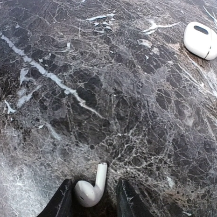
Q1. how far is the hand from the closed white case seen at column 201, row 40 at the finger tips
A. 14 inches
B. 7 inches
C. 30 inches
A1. B

